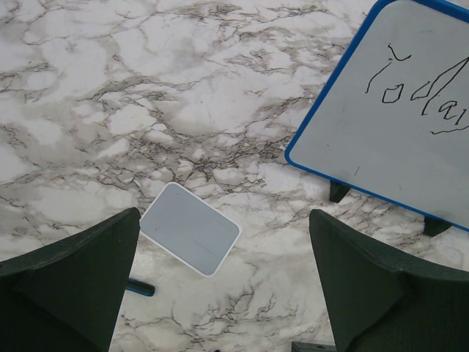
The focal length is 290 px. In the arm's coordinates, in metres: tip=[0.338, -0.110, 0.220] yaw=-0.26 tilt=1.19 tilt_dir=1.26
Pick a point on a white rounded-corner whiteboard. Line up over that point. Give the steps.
White rounded-corner whiteboard: pixel (193, 231)
Where the gripper would land: (208, 245)
Error right in the image ~ -0.017 m
Error up in the image ~ 0.015 m
Image right, in the arm's axes = (cos(yaw), sin(yaw)) = (cos(-0.26), sin(-0.26)) = (0.966, -0.257)
Image up, in the arm's axes = (-sin(yaw), cos(yaw)) = (0.257, 0.966)
Move = error right * image right + error up * image up = -0.017 * (0.966, -0.257) + 0.015 * (0.257, 0.966) = (-0.013, 0.019) m
New position = tip + move = (0.338, -0.110) + (-0.013, 0.019) = (0.325, -0.091) m
Length of the move = sqrt((-0.013)**2 + 0.019**2) = 0.023 m
Lined up to begin with (within 0.02 m)? 0.023 >= 0.02, so no
